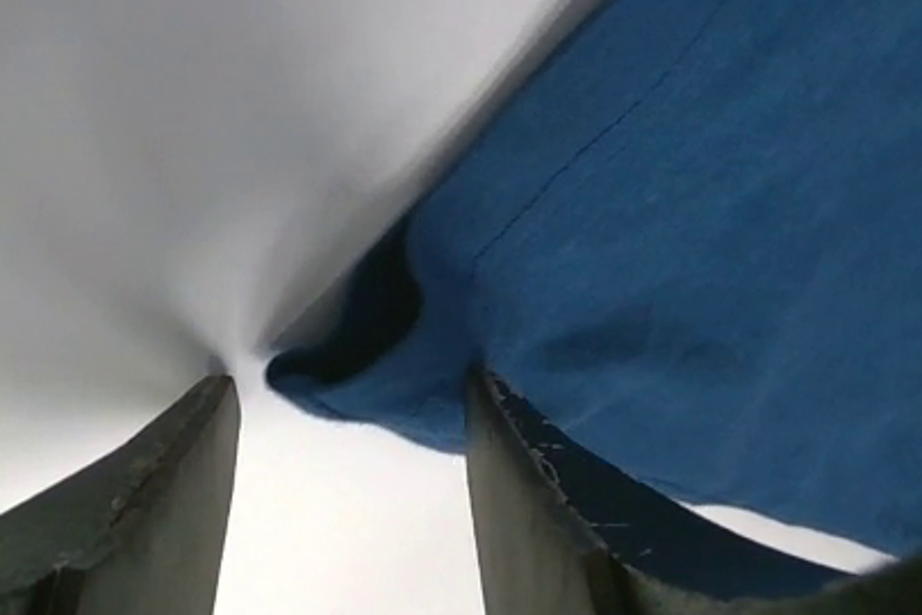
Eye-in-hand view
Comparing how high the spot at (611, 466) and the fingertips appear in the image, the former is lower.
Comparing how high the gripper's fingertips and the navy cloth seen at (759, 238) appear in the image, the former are lower.
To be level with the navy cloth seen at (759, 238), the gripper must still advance 0.037 metres.
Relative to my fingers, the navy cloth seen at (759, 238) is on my right.
